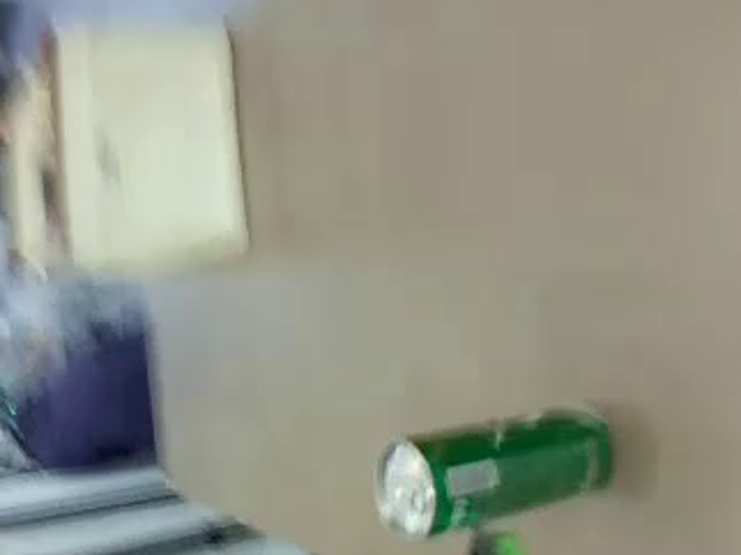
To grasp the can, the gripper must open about 0.047 meters.
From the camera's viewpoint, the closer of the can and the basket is the can.
